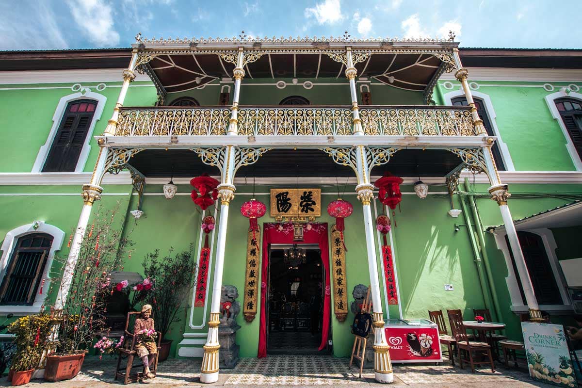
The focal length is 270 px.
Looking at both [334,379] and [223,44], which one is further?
[223,44]

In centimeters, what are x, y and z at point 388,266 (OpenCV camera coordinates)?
(259, 193, 714)

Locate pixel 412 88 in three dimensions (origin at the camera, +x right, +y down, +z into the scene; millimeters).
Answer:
(4002, -3445, 8805)

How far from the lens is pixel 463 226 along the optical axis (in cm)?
748

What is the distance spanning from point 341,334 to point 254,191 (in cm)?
442

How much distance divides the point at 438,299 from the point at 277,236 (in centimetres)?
449

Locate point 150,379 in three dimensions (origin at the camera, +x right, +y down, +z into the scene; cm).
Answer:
(-246, 325, 469)

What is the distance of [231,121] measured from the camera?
6.31m

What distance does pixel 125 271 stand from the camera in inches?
277

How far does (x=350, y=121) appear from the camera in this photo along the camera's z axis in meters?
6.53

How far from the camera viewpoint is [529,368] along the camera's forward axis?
15.5ft

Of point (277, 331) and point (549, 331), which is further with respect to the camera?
point (277, 331)

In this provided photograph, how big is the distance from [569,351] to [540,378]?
0.66 meters

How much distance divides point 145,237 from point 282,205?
12.9 ft

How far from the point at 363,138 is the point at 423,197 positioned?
2731mm

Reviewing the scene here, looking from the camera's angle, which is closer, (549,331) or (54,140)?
(549,331)

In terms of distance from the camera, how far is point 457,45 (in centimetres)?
707

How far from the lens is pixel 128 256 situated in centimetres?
724

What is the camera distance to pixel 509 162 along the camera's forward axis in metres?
8.02

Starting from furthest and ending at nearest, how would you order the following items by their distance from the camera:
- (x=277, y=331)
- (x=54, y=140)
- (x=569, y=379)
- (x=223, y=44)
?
1. (x=277, y=331)
2. (x=54, y=140)
3. (x=223, y=44)
4. (x=569, y=379)

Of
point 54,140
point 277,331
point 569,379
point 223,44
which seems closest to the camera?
point 569,379

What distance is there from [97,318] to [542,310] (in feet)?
34.2

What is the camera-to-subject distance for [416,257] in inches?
286
